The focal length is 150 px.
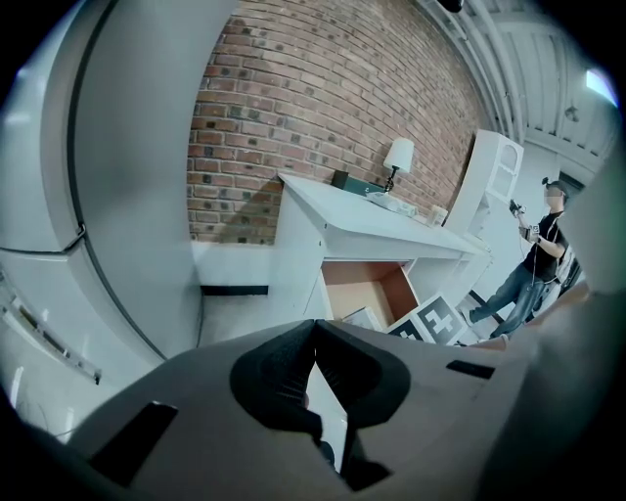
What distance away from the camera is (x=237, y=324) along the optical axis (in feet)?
2.468

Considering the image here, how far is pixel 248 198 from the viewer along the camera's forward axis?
678mm

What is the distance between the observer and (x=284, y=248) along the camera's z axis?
21.70 inches

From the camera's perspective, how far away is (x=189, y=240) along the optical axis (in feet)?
1.951

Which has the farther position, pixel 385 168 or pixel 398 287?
pixel 385 168

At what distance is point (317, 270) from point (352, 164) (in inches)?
29.16

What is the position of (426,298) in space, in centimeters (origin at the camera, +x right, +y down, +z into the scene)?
(71.1, 32.0, 78.7)

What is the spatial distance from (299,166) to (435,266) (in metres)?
0.969

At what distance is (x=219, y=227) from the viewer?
0.697 metres

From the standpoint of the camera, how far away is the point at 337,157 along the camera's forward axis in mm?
713

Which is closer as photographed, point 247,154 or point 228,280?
point 247,154

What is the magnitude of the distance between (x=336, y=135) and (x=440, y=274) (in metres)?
0.978

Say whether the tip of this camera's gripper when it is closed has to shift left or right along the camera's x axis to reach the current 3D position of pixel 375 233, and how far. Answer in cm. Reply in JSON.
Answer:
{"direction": "right", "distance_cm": 7.4}

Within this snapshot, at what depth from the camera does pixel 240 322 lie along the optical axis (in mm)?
769

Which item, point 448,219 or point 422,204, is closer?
point 422,204

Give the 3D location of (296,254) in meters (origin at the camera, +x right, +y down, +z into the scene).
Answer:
(-0.050, 0.016, 0.398)

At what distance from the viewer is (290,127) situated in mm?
564

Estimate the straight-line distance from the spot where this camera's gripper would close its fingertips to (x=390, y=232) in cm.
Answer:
15.9

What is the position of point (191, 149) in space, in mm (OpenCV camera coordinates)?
(-540, -434, 456)

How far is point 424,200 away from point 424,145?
49.1cm

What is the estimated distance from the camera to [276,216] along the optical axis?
78.2cm

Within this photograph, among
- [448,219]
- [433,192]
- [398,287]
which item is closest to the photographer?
[398,287]

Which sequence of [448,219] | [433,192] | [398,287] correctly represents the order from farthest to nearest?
1. [448,219]
2. [433,192]
3. [398,287]

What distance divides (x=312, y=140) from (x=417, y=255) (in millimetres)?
677

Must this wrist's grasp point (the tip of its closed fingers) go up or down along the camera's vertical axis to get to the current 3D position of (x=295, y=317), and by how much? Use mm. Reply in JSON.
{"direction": "down", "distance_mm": 145}

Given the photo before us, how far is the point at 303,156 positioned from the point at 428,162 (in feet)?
3.509

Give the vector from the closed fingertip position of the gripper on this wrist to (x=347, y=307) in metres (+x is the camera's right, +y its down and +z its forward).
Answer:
(0.087, 0.120, 0.303)
